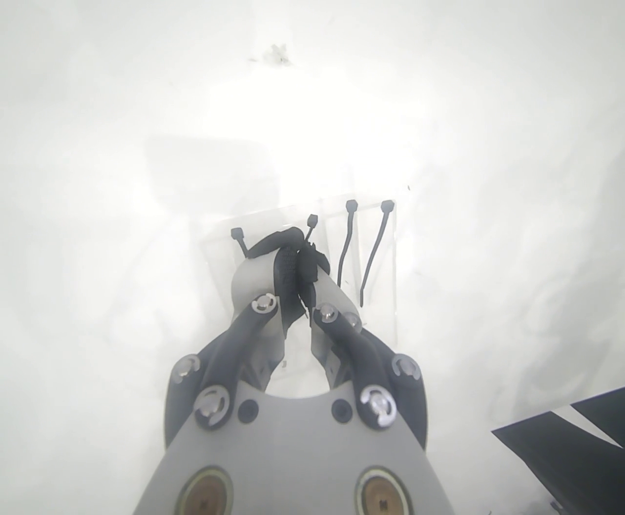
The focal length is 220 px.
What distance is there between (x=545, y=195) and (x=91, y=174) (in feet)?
1.006

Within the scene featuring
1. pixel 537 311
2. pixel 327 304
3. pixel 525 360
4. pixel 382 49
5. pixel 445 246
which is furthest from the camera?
pixel 525 360

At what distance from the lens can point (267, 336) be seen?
9.1 cm

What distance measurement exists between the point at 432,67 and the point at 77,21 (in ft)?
0.582

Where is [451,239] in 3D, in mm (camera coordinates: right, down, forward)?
(117, -13, 169)

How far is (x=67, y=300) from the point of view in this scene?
136 mm

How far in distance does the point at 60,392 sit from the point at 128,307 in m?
0.089

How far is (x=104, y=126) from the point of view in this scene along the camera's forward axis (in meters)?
0.110

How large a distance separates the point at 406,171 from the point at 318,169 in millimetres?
60

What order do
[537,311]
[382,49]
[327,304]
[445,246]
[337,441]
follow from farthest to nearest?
[537,311]
[445,246]
[382,49]
[327,304]
[337,441]

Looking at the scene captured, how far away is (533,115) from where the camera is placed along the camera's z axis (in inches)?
5.72

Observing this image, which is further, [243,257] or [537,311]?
[537,311]

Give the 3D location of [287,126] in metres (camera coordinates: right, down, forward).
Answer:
(-0.008, -0.074, 0.123)

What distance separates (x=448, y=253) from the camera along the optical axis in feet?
0.568

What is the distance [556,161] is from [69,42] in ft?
0.985

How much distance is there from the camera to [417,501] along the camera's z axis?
45 millimetres

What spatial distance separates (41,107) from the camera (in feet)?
0.340

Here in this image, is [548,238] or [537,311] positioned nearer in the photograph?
[548,238]

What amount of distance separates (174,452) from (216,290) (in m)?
0.105

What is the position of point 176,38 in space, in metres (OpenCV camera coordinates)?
(-0.059, -0.103, 0.103)

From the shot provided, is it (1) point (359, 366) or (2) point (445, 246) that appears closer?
(1) point (359, 366)

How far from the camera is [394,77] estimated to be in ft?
0.407

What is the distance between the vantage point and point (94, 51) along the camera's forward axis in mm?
100
